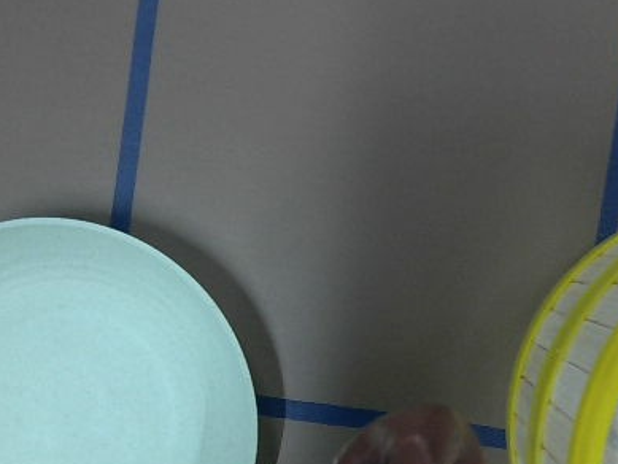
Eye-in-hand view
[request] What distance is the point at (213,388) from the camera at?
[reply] 36.4 cm
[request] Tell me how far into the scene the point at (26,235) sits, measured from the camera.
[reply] 36.2 cm
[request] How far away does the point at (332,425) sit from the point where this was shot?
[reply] 36.8 cm
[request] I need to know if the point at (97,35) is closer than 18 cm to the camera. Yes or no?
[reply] no
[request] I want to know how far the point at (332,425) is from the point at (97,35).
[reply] 22.8 cm
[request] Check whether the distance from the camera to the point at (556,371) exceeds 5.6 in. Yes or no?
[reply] yes
